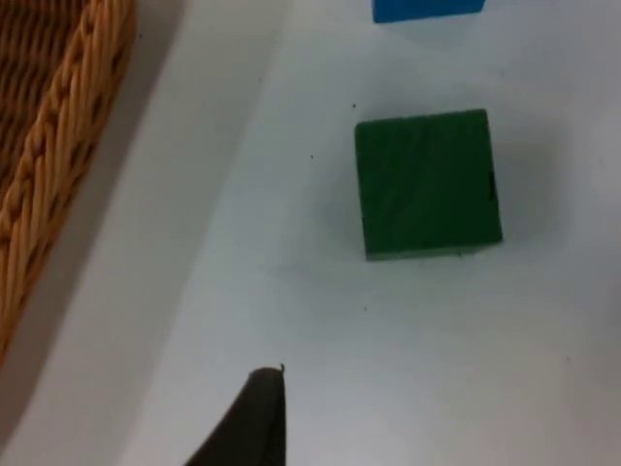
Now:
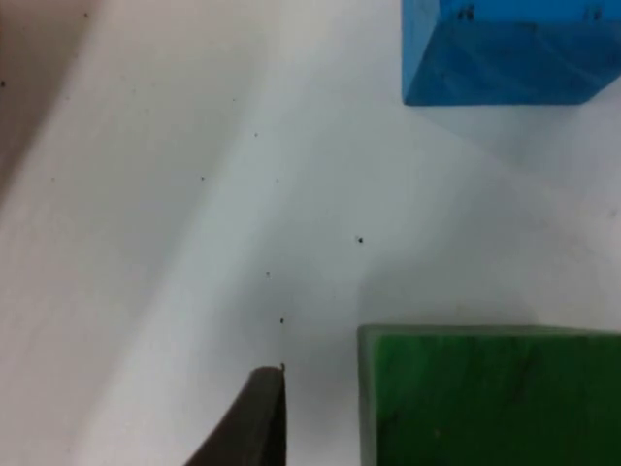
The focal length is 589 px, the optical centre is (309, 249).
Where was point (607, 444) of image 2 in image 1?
[468, 160]
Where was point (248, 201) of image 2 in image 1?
[289, 87]
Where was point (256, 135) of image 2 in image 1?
[291, 49]
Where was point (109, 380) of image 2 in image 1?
[218, 193]
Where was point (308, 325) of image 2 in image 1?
[327, 155]
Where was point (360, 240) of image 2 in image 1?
[355, 104]
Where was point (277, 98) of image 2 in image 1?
[301, 26]
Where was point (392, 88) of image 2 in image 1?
[369, 14]
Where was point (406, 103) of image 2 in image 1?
[375, 21]
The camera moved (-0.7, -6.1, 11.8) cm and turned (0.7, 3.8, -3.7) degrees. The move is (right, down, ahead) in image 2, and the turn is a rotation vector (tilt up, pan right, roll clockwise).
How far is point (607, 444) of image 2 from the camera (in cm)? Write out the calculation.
In image 1: (468, 160)
Lens distortion: small
With the camera's turn undone = (468, 160) rotated by (-0.7, -3.8, 3.7) degrees = (432, 178)
Shift in y = 178 − 444 = -266 px
Pixels from centre = 178 − 249 = -71 px
Depth = (focal length × move down − pixels from centre × move ahead) ÷ shift = (589 × (-6.1) − (-71) × 11.8) ÷ (-266) = (-3592.9 − (-837.8)) ÷ (-266) = -2755.1 ÷ (-266) = 10.4 cm
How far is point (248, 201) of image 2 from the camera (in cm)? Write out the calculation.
In image 1: (289, 87)
Lens distortion: small
With the camera's turn undone = (289, 87) rotated by (-0.7, -3.8, 3.7) degrees = (260, 92)
Shift in y = 92 − 201 = -109 px
Pixels from centre = 92 − 249 = -157 px
Depth = (focal length × move down − pixels from centre × move ahead) ÷ shift = (589 × (-6.1) − (-157) × 11.8) ÷ (-109) = (-3592.9 − (-1852.6)) ÷ (-109) = -1740.3 ÷ (-109) = 16.0 cm
